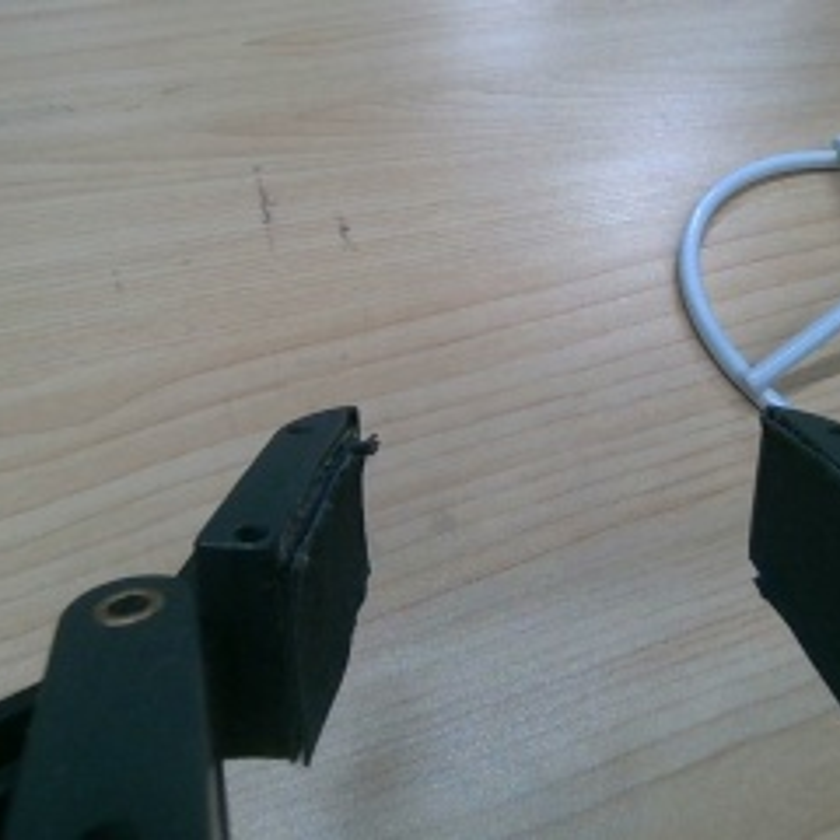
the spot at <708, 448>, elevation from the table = 0.0 inches
